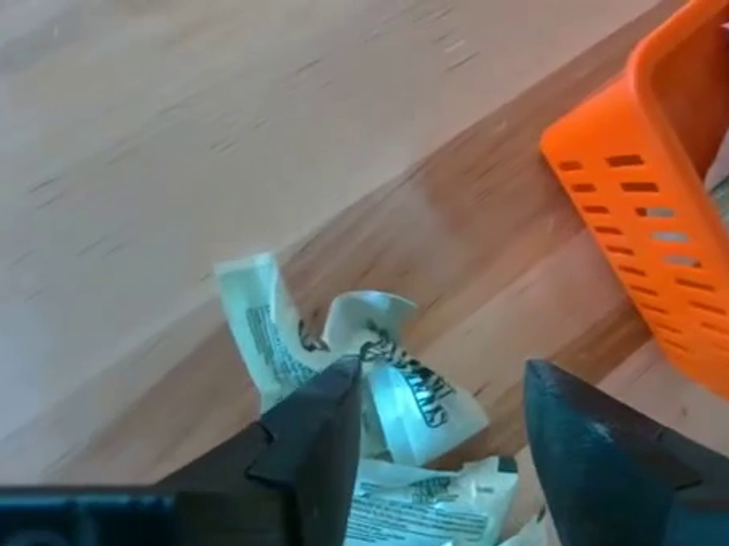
To look directly at the orange tray near (652, 136), should a person facing the camera head-on turn right or left?

left

Which side of the orange tray near (652, 136) would you tap to send it toward the middle of the picture, left or right?

right

